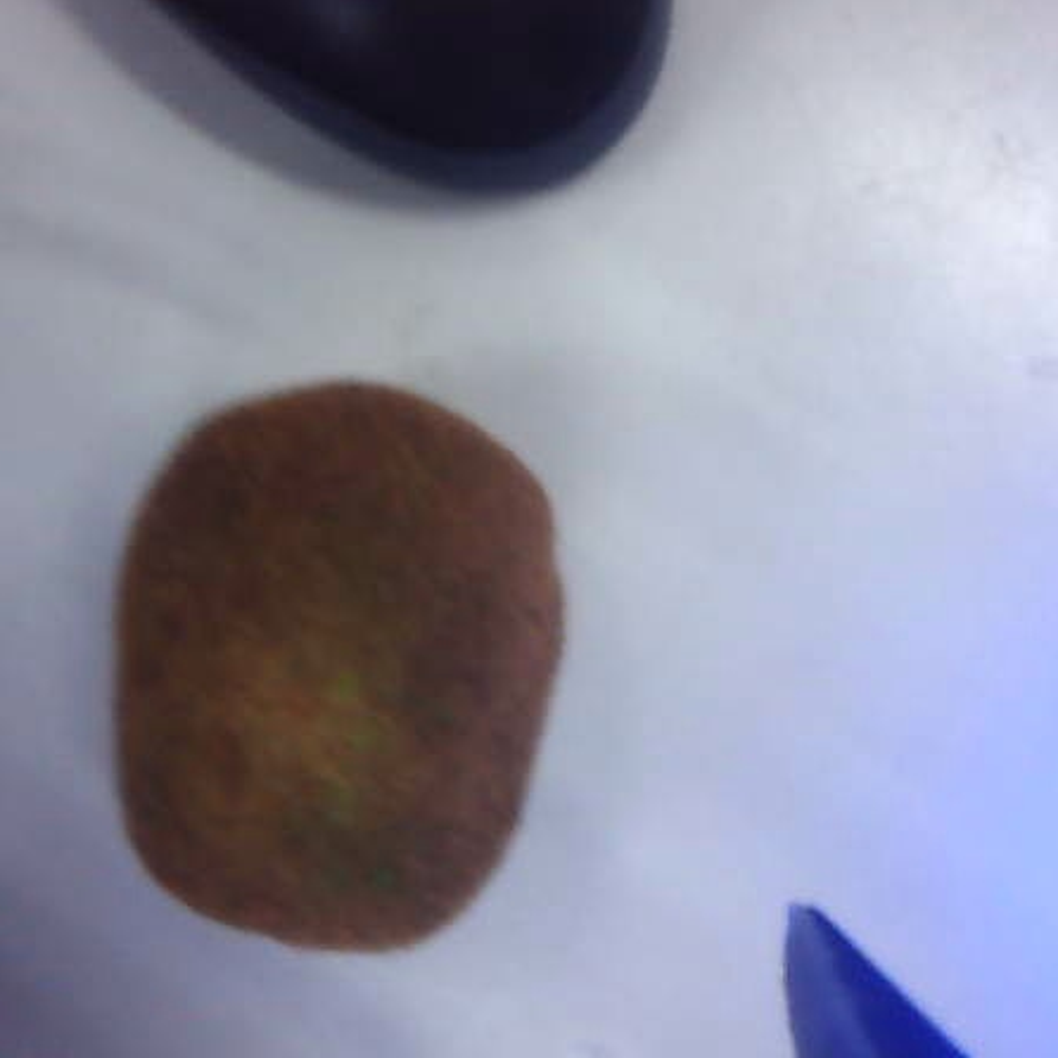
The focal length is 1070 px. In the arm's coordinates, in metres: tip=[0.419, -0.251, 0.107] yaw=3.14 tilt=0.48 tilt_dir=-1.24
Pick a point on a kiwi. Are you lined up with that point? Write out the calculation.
Kiwi: at (338, 663)
Spot straight below the gripper: (427, 822)
Offset right in the picture ≈ -0.009 m
Offset up in the picture ≈ 0.019 m
Picture right, in the arm's axes = (cos(yaw), sin(yaw)) = (cos(3.14), sin(3.14)) = (-1.000, 0.002)
Picture up, in the arm's axes = (-sin(yaw), cos(yaw)) = (-0.002, -1.000)
Move = offset right × picture right + offset up × picture up = -0.009 × (-1.000, 0.002) + 0.019 × (-0.002, -1.000) = (0.009, -0.019) m
Goal = tip + move = (0.419, -0.251) + (0.009, -0.019) = (0.428, -0.270) m
Length of the move = √(0.009² + (-0.019)²) = 0.021 m
Lined up (within 0.02 m)? 0.021 ≥ 0.02, so no
